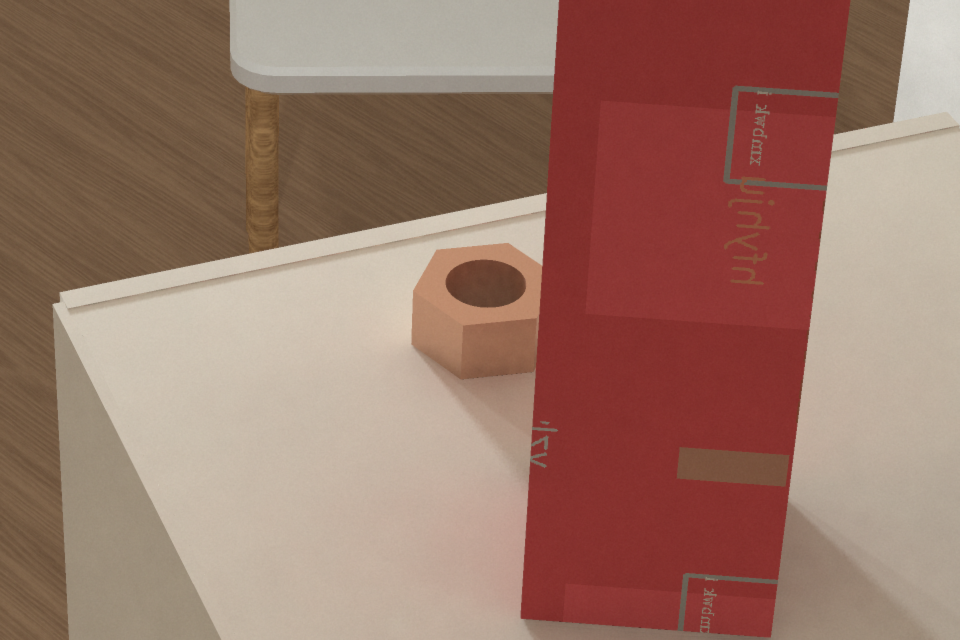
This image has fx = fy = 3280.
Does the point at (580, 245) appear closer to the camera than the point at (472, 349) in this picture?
yes

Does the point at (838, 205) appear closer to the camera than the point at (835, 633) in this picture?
no

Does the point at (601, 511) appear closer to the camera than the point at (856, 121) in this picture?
yes

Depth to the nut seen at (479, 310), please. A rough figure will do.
That's 38 inches.

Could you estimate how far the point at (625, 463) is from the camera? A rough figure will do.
About 34 inches.

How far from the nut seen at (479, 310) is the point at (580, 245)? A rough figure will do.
Approximately 6 inches.

